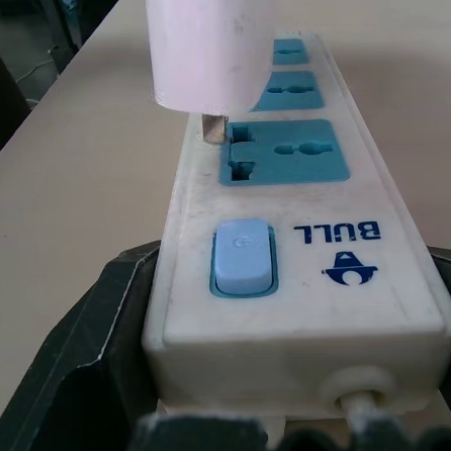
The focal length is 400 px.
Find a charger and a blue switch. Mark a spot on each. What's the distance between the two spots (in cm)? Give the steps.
Charger: pixel (206, 41), depth: about 7.4 cm
Blue switch: pixel (241, 256), depth: about 7.4 cm
Offset in the image plane: about 4.0 cm
Depth offset = 7.4 - 7.4 = 0.0 cm
Distance = sqrt(offset in the image plane^2 + depth offset^2) = sqrt(4.0^2 + 0.0^2) = 4.0 cm
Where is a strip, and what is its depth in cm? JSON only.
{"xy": [341, 297], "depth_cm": 7.0}
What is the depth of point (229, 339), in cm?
6.5
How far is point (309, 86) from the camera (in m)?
0.142
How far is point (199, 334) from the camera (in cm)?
6.5
